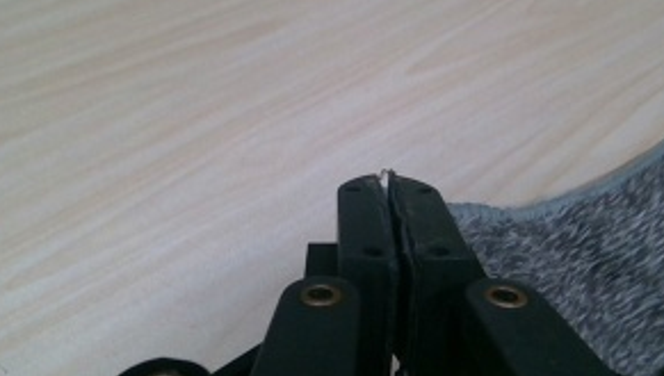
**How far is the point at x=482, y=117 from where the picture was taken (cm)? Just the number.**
21.1

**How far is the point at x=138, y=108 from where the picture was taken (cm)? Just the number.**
21.1

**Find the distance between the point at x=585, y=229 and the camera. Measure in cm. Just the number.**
18.6

